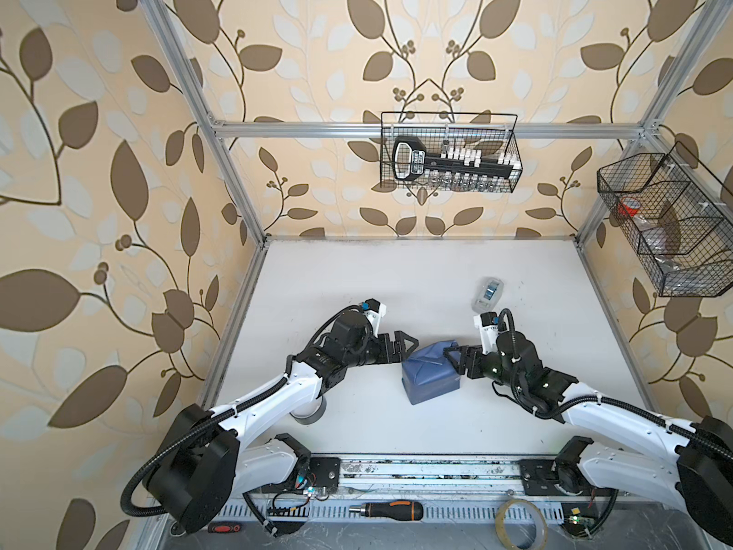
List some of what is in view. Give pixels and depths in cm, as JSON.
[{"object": "black orange screwdriver", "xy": [412, 510], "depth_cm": 68.9}, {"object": "black socket set rail", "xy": [452, 166], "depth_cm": 85.5}, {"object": "clear tape roll", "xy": [503, 509], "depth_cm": 70.7}]
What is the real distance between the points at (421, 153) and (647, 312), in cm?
76.6
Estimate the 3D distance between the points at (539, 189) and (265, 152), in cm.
86.5
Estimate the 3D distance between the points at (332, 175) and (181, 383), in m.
0.70
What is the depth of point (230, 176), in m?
1.04
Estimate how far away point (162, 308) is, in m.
0.78
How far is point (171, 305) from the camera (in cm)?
79.4
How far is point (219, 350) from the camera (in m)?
1.01
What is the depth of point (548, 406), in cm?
60.4
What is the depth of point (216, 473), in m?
0.41
